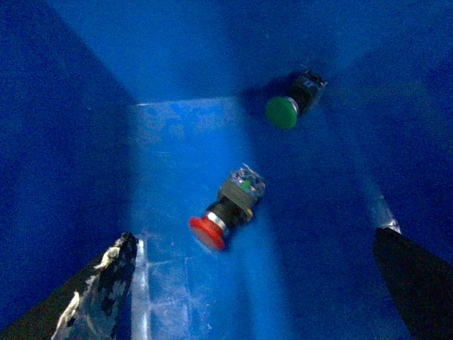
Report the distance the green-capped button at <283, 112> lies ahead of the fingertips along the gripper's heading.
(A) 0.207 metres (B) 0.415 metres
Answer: (A) 0.207 metres
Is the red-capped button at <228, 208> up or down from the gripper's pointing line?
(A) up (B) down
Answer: (B) down
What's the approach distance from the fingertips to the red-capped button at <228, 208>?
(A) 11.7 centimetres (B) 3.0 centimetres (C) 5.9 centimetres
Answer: (A) 11.7 centimetres
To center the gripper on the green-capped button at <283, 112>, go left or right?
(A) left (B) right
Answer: (B) right
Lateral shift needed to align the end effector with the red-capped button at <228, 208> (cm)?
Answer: left: 1.2 centimetres
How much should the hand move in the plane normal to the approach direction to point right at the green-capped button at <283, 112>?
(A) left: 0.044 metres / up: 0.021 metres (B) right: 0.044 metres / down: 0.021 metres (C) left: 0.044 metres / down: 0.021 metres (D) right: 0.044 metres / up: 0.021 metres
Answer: (B) right: 0.044 metres / down: 0.021 metres
